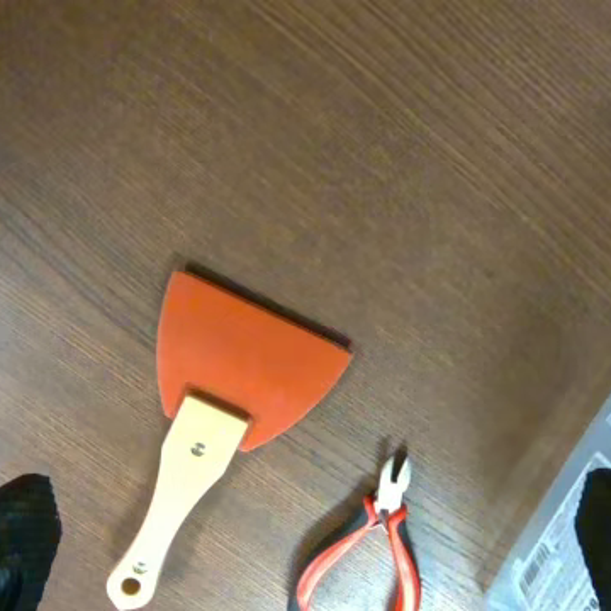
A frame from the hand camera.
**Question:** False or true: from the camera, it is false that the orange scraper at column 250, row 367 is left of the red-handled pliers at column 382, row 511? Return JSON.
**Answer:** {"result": "false"}

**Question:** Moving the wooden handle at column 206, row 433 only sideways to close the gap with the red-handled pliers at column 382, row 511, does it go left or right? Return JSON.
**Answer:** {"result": "right"}

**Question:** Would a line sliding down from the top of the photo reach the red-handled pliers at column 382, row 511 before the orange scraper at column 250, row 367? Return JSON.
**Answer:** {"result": "no"}

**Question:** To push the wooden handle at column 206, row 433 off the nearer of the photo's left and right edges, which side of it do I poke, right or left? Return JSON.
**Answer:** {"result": "right"}

